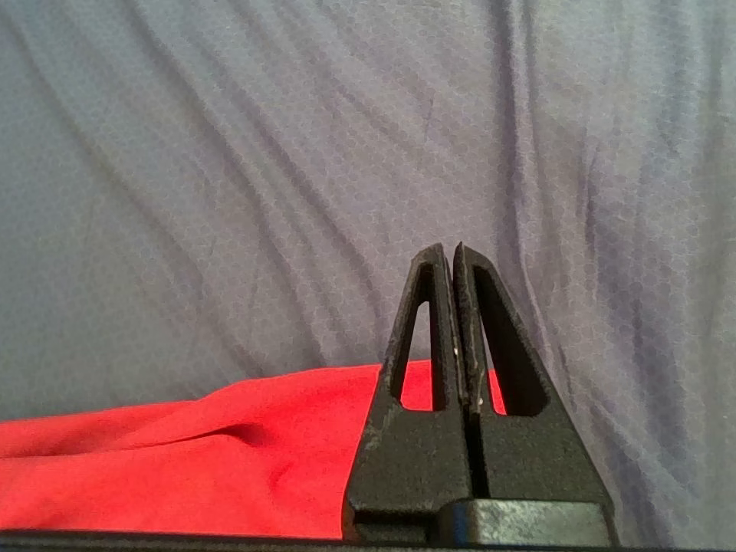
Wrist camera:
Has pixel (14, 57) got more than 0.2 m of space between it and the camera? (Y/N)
Y.
